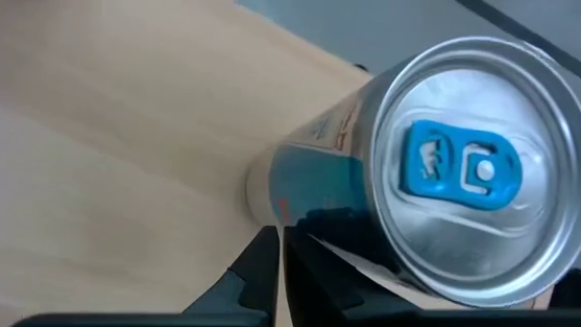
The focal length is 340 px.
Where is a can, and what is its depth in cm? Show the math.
Pixel: (445, 155)
Opposite edges: (392, 264), (486, 38)
Size in the image = √((486 − 392)² + (264 − 38)²) = 245 px
Real size ≈ 6.2 cm
Distance = focal length × real size / size in the image = 340 × 6.2 / 245 = 8.6 cm
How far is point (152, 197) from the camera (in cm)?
18.2
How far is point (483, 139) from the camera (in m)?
0.087
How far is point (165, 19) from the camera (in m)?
0.187
